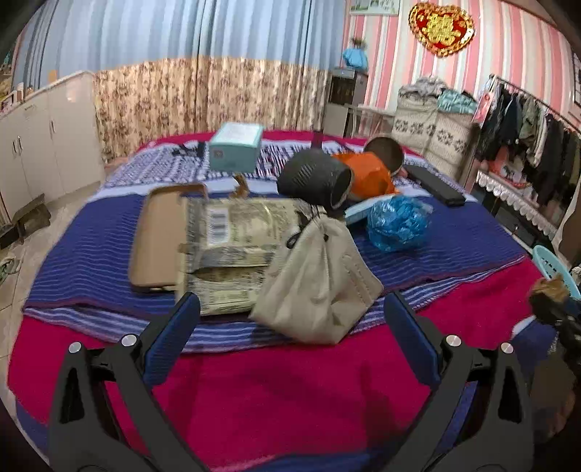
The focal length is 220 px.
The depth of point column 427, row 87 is 4.7 feet.
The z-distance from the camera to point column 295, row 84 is 7.7 feet.
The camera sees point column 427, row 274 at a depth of 0.6 feet.
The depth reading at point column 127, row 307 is 0.4 feet.
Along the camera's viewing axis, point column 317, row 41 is 6.8 feet out.
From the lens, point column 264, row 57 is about 6.4 feet away.
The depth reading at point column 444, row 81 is 5.2 feet.
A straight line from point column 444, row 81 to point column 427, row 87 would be 1.7 feet long.
